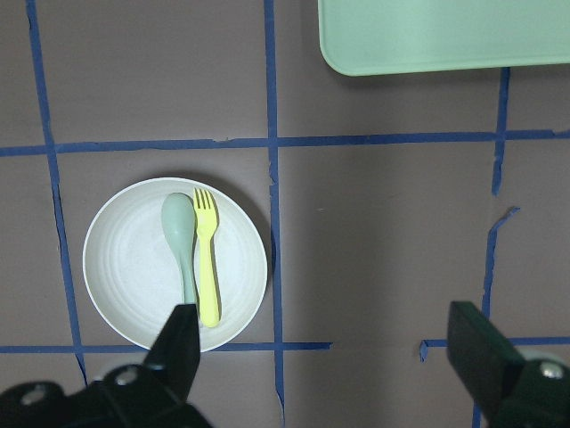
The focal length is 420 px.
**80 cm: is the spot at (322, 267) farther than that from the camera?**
nope

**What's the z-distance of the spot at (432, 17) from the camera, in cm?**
40.7

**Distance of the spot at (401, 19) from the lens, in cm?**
40.9

